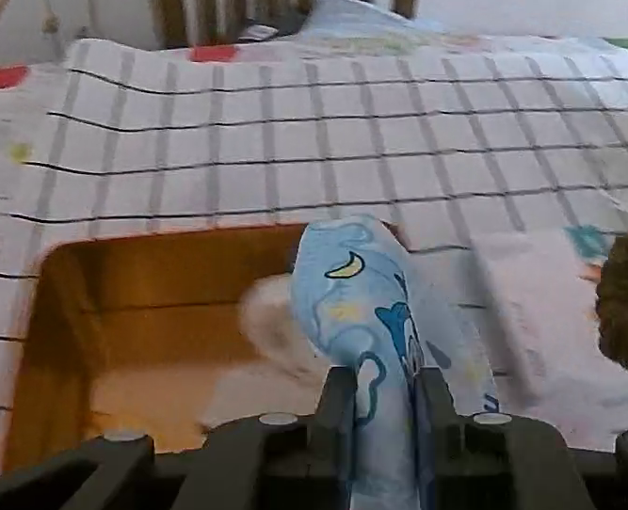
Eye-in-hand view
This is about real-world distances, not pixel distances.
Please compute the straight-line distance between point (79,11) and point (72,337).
85.9 centimeters
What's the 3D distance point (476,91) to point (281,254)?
27.1 centimeters
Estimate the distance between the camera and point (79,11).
105.4 centimeters
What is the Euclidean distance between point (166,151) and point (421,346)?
36.7 centimeters
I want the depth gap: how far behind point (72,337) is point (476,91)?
18.4 centimeters
